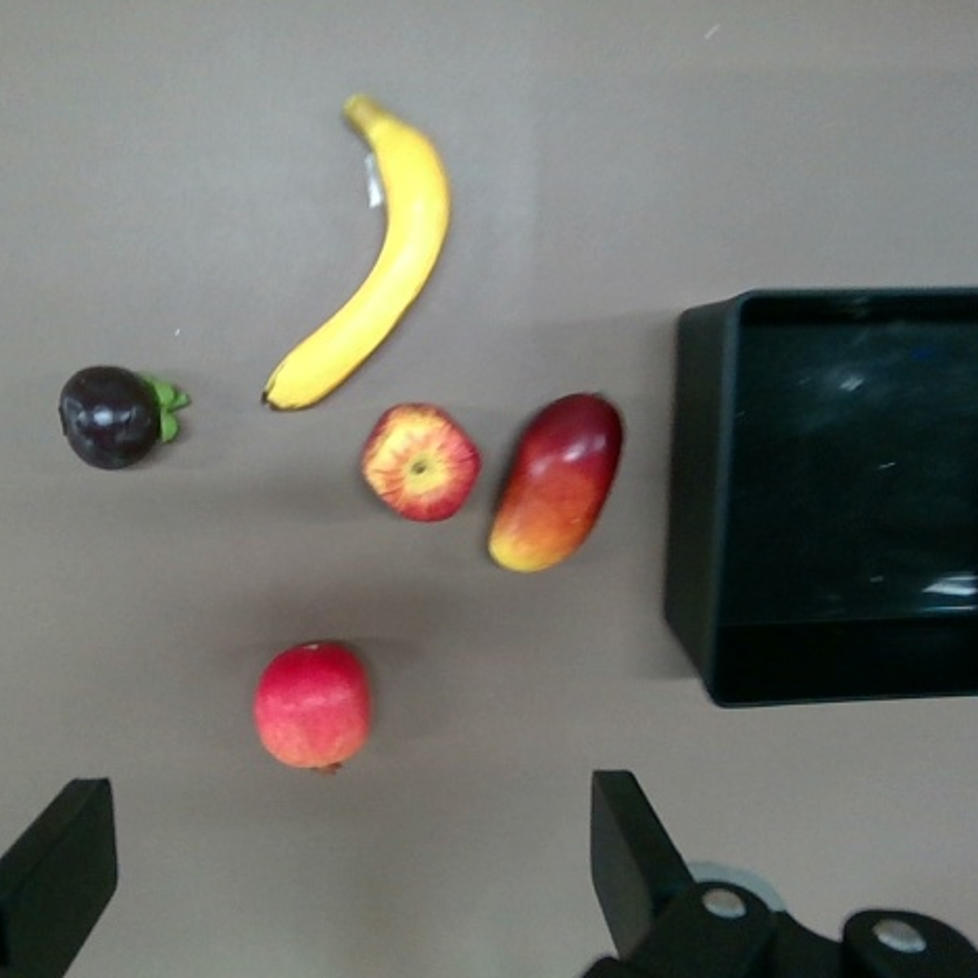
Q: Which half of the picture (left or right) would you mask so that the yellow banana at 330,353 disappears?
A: left
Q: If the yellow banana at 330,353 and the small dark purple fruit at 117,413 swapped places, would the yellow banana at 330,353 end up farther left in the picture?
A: yes
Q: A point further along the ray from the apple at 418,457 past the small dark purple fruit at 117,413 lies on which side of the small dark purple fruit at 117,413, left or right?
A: left
